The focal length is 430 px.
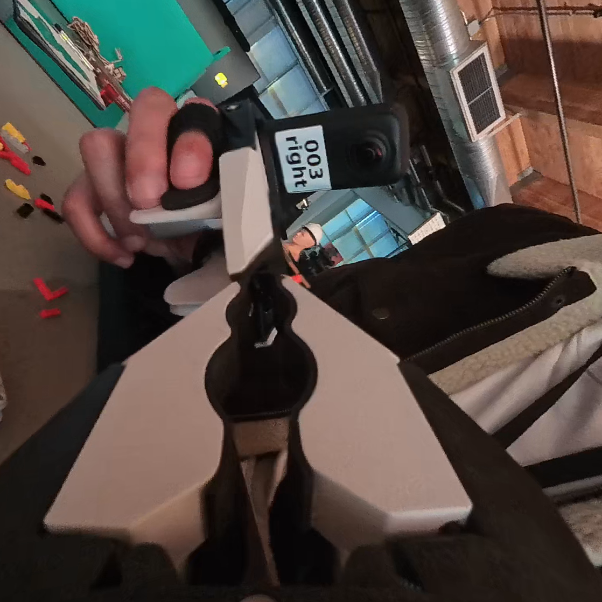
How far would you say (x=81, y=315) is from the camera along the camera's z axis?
10.85 inches

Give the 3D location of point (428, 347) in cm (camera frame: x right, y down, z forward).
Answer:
(10.0, 3.8, 35.5)

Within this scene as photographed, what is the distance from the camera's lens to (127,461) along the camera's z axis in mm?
70

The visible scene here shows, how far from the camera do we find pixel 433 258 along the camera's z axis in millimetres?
441

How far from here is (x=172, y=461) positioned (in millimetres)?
70

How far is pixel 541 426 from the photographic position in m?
0.32

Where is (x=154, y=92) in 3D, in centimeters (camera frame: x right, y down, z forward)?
(-7.1, -9.9, 20.6)

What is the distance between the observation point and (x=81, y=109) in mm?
671

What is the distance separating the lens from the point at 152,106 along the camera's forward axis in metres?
0.20

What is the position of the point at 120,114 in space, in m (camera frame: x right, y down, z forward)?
(-0.396, -0.403, 0.934)

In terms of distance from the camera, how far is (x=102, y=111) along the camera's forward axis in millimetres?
791

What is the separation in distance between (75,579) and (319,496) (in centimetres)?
3.7

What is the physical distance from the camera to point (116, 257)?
0.778ft
